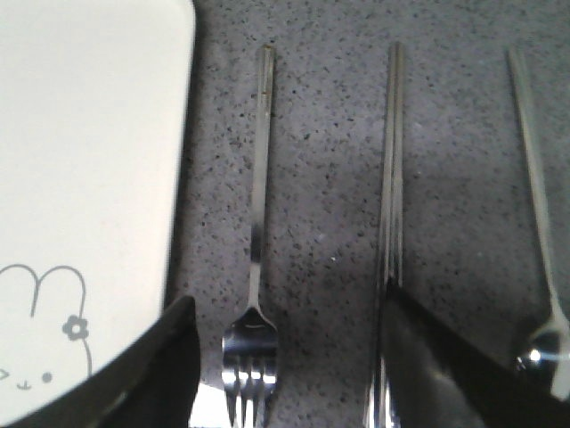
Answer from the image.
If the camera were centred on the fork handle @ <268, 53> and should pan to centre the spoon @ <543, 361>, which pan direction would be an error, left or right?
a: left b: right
a: left
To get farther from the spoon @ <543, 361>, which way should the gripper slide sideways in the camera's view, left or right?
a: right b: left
b: left
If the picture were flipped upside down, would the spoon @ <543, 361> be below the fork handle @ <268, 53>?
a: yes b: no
b: no
